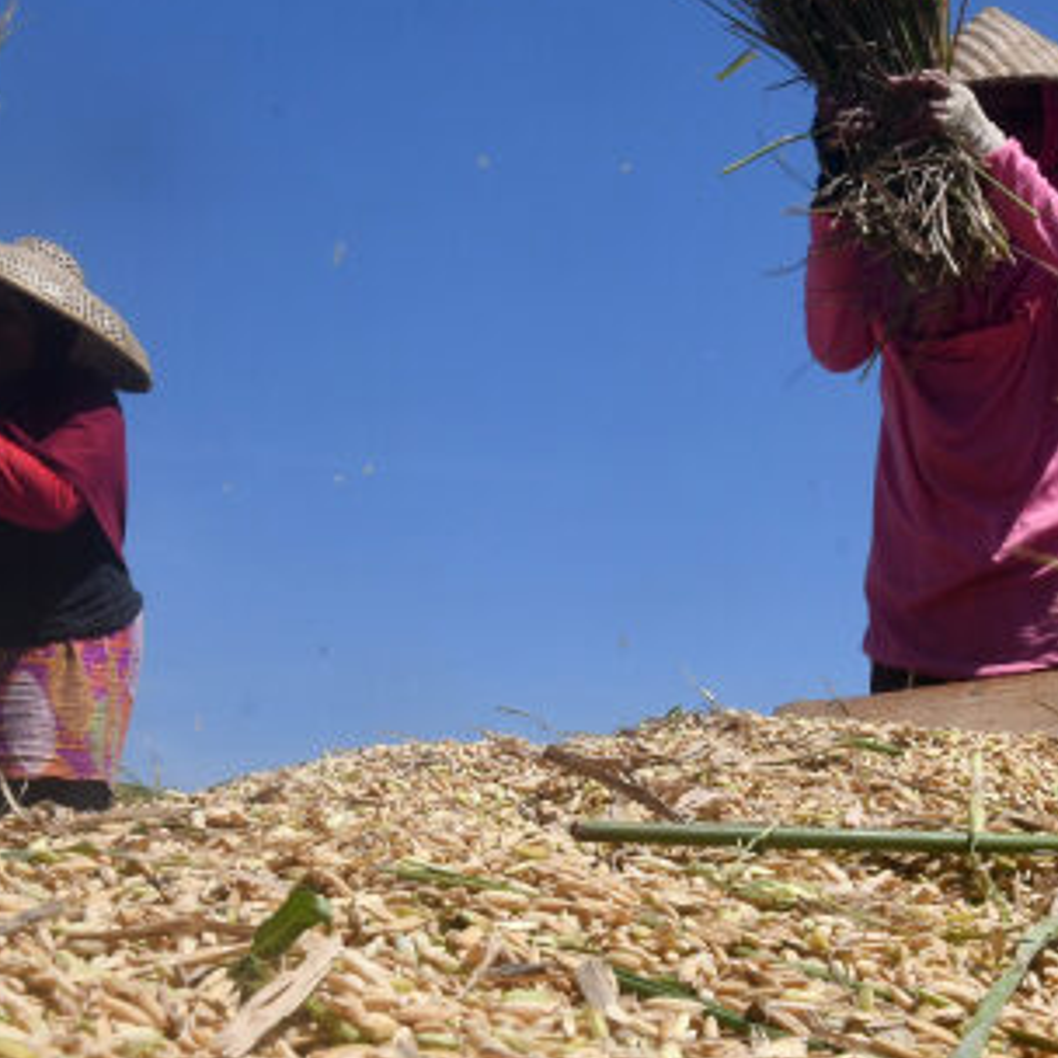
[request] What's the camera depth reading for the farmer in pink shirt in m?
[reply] 2.55
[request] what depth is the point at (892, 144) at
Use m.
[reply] 2.38
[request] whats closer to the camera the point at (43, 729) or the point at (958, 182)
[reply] point at (958, 182)
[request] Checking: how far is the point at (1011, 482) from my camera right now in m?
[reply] 2.55
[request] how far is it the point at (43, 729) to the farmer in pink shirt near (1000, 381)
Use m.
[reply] 1.57
